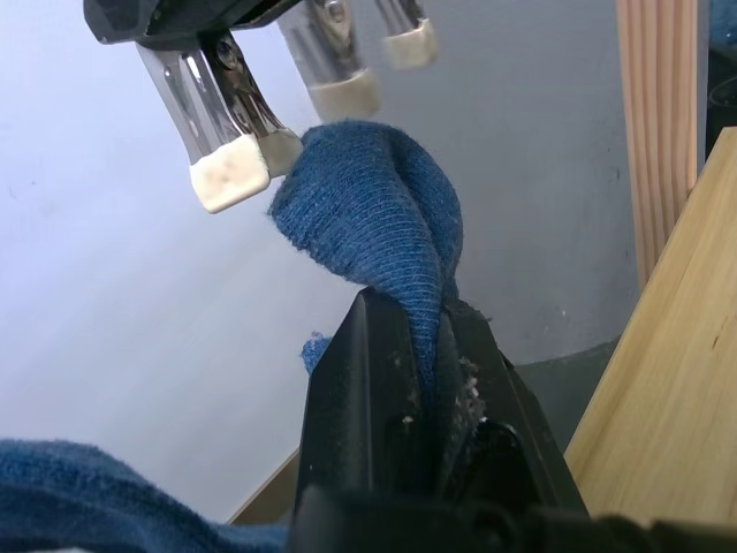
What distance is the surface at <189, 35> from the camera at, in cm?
Somewhere near 12.4 centimeters.
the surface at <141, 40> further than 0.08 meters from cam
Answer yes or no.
Yes.
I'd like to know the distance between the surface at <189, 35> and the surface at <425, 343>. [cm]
Roughly 10.9 centimeters.
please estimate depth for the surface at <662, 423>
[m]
0.218 meters from the camera.
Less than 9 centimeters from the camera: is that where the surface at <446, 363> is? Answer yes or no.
Yes.
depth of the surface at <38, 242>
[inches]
24.5 inches from the camera.
